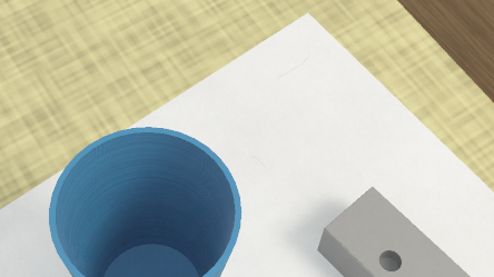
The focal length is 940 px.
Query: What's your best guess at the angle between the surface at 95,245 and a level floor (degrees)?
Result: ~83°
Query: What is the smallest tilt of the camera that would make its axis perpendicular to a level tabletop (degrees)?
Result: ~30°
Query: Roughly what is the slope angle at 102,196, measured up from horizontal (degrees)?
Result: ~83°
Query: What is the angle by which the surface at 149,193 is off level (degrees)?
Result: ~83°
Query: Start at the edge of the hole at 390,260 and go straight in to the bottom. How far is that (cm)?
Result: ~1 centimetre
